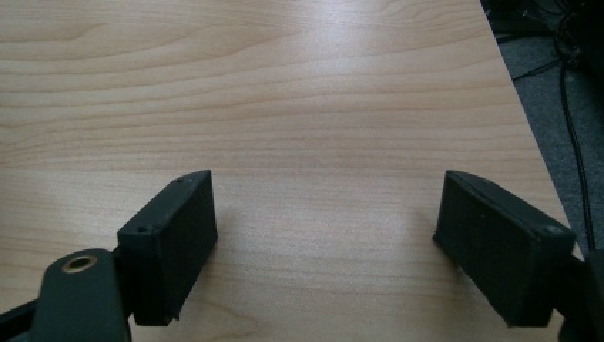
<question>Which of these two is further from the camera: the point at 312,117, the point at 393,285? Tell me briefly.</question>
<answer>That's the point at 312,117.</answer>
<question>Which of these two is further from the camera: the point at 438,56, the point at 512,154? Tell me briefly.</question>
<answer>That's the point at 438,56.</answer>
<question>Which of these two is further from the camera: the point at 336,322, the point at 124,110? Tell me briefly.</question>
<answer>That's the point at 124,110.</answer>
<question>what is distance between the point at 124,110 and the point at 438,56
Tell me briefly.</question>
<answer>It comes to 5.7 in.</answer>
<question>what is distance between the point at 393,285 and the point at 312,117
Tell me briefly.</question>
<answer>Roughly 2.8 in.</answer>
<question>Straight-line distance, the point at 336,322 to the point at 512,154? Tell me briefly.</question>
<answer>Approximately 3.7 in.</answer>
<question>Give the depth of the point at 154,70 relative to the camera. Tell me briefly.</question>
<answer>The point at 154,70 sits about 5.6 in away.</answer>
